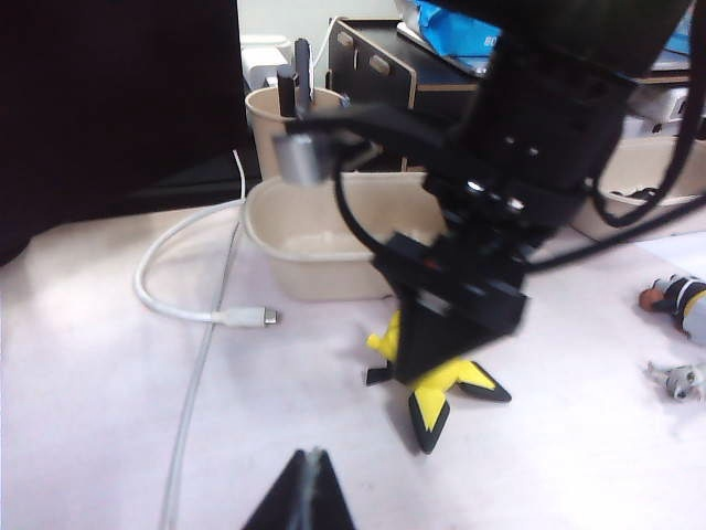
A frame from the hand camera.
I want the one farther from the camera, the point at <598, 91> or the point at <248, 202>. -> point at <248, 202>
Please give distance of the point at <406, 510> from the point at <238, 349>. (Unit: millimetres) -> 129
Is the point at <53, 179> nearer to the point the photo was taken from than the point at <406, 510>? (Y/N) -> N
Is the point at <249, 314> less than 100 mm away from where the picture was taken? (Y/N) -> N
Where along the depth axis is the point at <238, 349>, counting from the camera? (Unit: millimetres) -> 289
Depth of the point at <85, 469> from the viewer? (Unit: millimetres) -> 225
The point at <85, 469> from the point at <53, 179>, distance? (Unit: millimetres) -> 162
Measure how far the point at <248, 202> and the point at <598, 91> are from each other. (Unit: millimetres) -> 232
